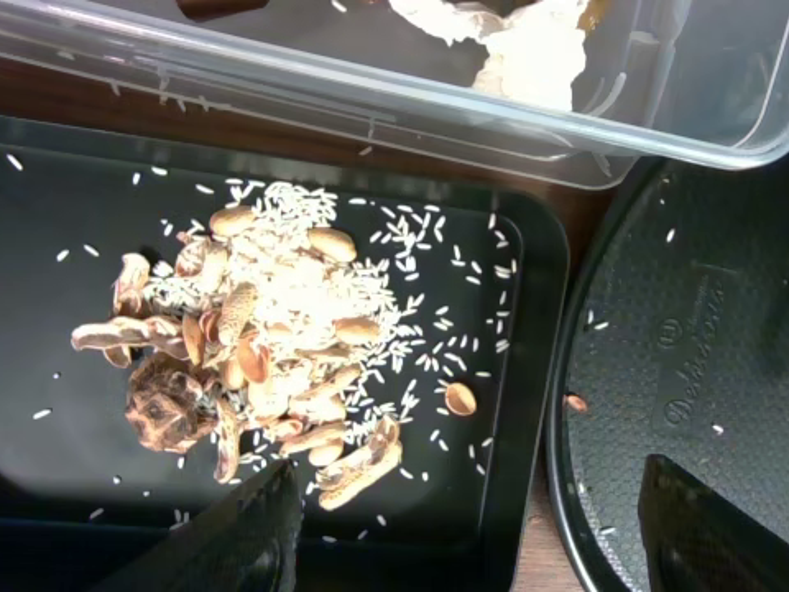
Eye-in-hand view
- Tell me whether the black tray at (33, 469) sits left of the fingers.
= Yes.
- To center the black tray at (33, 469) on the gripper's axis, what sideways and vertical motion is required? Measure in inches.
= 7.7 left and 3.9 down
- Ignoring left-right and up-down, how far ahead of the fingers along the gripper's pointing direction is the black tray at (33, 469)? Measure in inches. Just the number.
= 4.1
